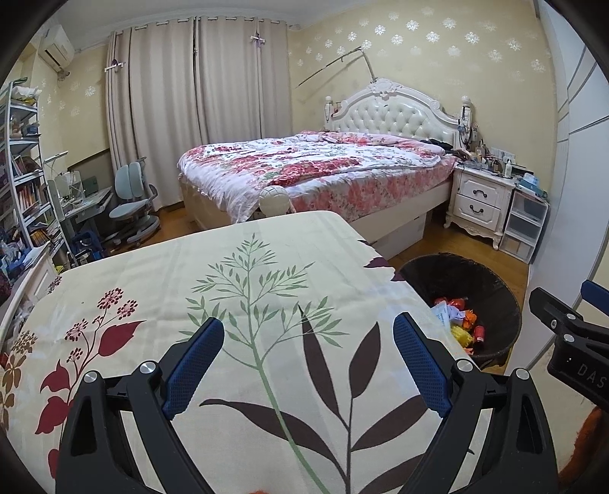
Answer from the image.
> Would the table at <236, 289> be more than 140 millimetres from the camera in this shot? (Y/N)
Y.
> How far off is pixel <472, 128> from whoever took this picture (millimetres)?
Roughly 1477 millimetres.
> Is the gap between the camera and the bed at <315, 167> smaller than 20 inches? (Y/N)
N.
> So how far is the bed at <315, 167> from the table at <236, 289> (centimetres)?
Roughly 70.6 centimetres.
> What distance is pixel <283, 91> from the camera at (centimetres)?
Roughly 279.2 centimetres.
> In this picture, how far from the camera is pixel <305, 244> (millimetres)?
Roughly 389 millimetres.
